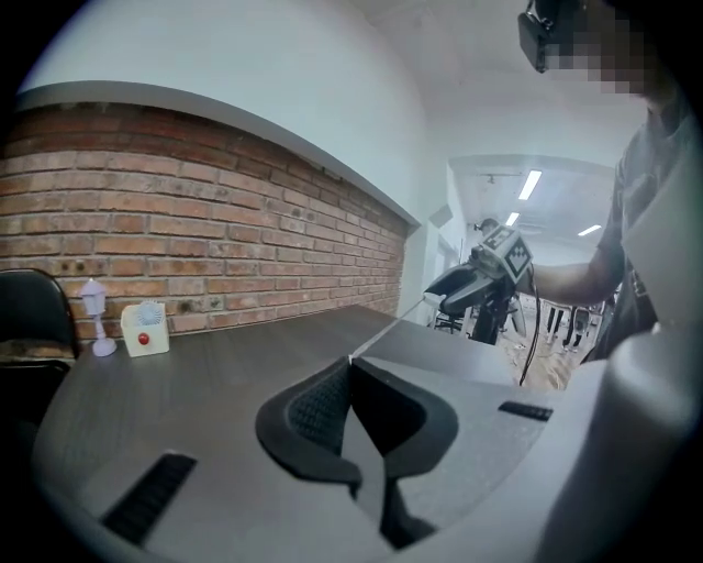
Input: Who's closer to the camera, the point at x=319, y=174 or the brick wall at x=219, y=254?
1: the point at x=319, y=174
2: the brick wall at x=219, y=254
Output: 2
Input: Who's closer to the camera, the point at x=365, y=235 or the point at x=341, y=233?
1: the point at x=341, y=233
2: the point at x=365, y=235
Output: 1
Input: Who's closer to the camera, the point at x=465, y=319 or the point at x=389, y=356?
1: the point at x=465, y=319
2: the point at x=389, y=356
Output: 2
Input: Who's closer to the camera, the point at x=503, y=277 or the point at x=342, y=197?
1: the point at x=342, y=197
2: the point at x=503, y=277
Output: 2
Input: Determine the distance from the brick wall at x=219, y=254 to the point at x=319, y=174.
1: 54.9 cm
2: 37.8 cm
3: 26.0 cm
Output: 1
